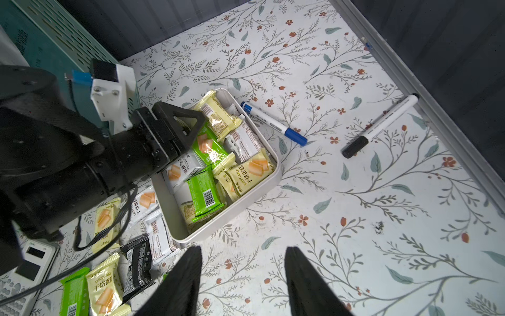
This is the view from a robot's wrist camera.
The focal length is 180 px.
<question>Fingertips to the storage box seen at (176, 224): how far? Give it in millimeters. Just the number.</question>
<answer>216</answer>
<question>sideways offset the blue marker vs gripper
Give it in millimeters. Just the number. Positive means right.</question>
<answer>72</answer>
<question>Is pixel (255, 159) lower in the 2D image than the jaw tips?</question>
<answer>no</answer>
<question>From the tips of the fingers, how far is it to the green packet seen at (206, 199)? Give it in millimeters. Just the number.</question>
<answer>192</answer>
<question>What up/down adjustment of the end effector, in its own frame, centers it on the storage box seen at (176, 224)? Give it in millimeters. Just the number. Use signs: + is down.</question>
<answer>125</answer>
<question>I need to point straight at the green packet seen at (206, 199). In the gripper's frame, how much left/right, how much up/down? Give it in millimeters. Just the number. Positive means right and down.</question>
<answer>[-63, 94]</answer>
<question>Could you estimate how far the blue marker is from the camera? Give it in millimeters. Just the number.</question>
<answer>306</answer>
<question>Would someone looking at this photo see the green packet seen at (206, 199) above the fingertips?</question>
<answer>yes</answer>
